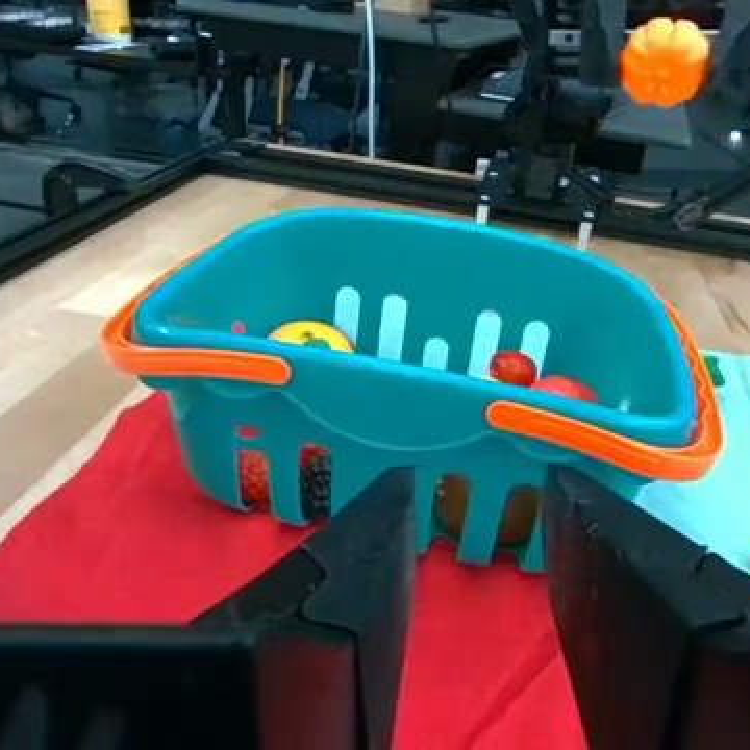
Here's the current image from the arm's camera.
<question>Seen in this image, does the red cloth @ column 130, row 553 lie right or left of the gripper?
[1] right
[2] left</question>
<answer>2</answer>
<question>Would going 10 inches forward leave the gripper's fingertips short of the red cloth @ column 130, row 553?
[1] No
[2] Yes</question>
<answer>1</answer>
<question>Based on this camera view, which vertical direction (up or down) moves the gripper toward the red cloth @ column 130, row 553?
[1] down
[2] up</question>
<answer>1</answer>
